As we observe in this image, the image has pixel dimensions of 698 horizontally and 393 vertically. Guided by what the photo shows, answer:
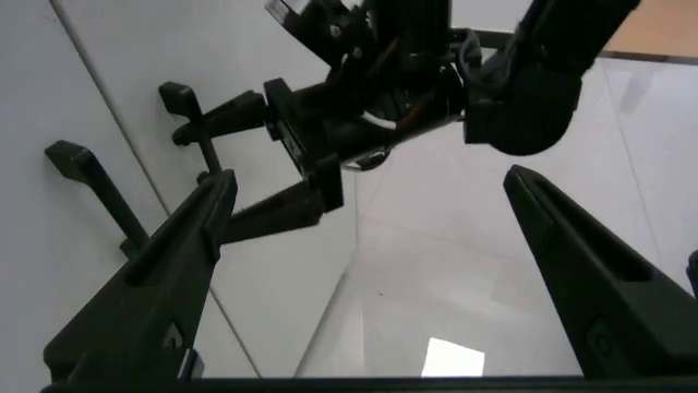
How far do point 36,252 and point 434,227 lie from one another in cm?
91.5

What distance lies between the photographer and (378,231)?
103.1 centimetres

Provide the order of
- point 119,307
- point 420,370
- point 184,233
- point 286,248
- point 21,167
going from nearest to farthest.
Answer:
1. point 119,307
2. point 184,233
3. point 21,167
4. point 286,248
5. point 420,370

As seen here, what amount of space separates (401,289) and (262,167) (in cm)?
59.1

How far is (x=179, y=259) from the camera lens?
0.088 metres

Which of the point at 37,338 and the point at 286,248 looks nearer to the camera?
the point at 37,338

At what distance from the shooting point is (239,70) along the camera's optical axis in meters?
0.351

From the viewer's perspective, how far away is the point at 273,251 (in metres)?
0.490

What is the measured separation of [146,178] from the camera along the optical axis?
27.9 centimetres

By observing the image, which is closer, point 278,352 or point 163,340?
point 163,340

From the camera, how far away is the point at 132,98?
25.3cm

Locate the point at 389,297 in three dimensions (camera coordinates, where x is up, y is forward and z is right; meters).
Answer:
(-0.244, 0.883, 0.107)

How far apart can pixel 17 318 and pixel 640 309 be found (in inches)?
11.68

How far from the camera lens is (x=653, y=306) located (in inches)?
2.91

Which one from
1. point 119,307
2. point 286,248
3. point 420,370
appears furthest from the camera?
point 420,370

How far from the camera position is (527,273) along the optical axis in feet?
2.948

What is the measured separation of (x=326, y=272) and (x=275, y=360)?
19.9cm

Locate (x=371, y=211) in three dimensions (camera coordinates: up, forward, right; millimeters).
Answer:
(-39, 1086, 75)

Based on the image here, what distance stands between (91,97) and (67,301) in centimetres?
13.6

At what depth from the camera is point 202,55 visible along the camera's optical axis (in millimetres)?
304

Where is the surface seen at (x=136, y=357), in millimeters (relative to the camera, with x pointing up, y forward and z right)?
(-29, 66, -39)

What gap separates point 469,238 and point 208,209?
0.959 meters

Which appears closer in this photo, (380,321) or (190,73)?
(190,73)
